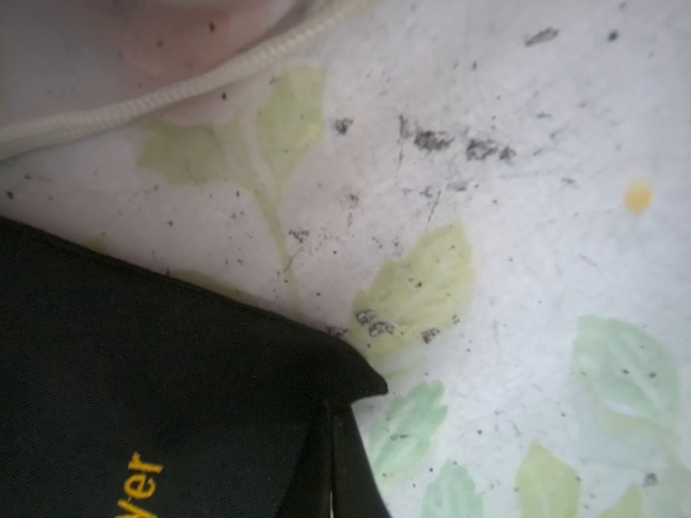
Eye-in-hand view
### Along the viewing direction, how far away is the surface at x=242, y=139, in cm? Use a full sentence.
From the lens, the surface at x=242, y=139 is about 7.7 cm away.

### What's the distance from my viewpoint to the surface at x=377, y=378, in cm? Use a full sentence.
The estimated depth of the surface at x=377, y=378 from the camera is 9.5 cm.

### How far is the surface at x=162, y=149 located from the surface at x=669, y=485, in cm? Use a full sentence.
The surface at x=669, y=485 lies at a distance from the surface at x=162, y=149 of about 19.6 cm.

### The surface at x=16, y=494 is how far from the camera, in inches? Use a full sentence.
The camera sees the surface at x=16, y=494 at a depth of 3.8 in.

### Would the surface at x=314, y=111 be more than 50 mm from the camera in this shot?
yep

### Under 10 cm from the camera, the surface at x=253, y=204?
yep

